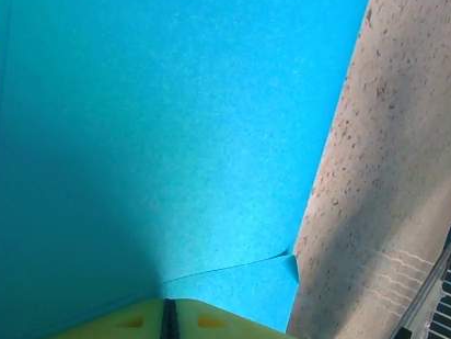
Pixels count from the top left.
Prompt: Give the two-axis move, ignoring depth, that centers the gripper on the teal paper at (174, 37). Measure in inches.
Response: 0.0 right, then 2.3 up

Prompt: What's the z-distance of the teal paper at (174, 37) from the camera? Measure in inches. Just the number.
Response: 2.9

